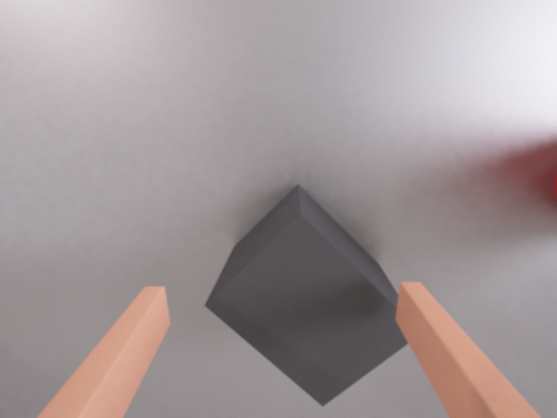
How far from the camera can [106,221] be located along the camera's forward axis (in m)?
0.158

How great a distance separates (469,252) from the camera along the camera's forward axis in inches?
6.02

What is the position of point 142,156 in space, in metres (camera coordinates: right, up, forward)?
(-0.066, 0.026, 0.148)

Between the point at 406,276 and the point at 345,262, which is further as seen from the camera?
the point at 406,276

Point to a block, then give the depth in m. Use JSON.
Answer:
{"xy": [309, 299], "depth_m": 0.103}

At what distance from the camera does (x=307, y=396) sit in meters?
0.181

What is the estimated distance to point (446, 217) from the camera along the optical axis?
149 millimetres

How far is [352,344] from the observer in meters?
0.107

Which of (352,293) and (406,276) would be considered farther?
(406,276)

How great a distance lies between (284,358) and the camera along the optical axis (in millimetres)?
110

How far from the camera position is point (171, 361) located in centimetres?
17.9

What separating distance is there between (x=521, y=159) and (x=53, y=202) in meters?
0.229

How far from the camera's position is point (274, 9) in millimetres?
129

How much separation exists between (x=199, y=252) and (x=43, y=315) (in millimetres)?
102

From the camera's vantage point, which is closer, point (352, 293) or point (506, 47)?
point (352, 293)

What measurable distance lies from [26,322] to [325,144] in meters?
0.196

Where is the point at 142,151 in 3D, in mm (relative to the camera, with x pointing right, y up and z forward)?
(-66, 28, 148)

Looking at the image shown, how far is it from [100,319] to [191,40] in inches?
6.12
